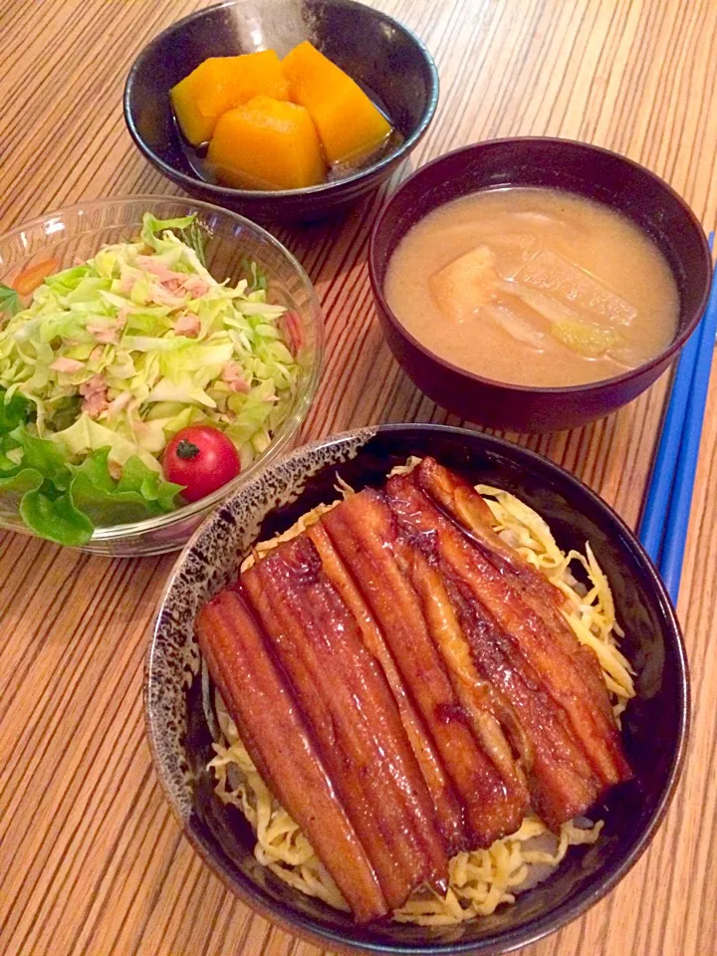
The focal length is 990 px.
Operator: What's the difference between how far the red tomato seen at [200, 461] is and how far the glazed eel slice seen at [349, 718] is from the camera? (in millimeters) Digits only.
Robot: 67
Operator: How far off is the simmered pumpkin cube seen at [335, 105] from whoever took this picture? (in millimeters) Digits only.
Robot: 386
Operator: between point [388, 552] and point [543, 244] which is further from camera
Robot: point [543, 244]
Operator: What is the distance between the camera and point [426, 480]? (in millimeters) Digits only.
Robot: 292
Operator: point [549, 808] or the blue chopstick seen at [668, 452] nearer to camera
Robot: point [549, 808]
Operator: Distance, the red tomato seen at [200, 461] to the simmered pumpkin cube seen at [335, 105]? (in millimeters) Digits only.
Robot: 157
